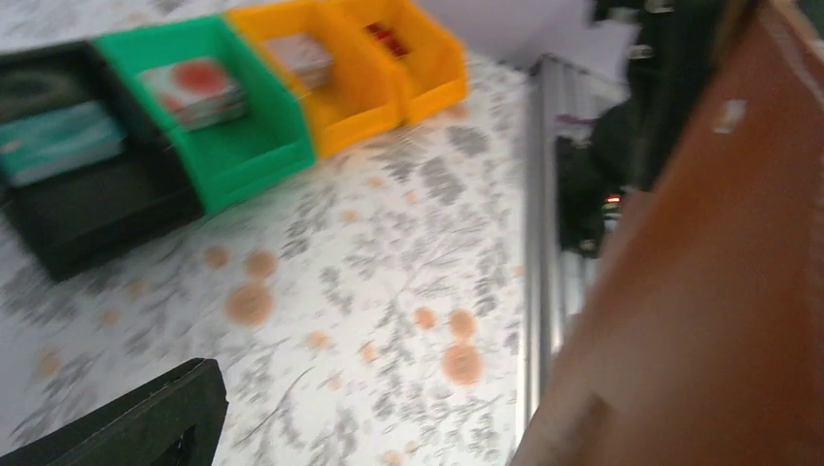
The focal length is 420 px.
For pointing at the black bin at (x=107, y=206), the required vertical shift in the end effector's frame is down.
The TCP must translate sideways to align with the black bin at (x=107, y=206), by 28.2cm left.
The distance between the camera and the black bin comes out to 37.5cm.
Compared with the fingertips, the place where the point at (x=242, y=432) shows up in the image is lower.
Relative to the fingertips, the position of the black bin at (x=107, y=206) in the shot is higher.
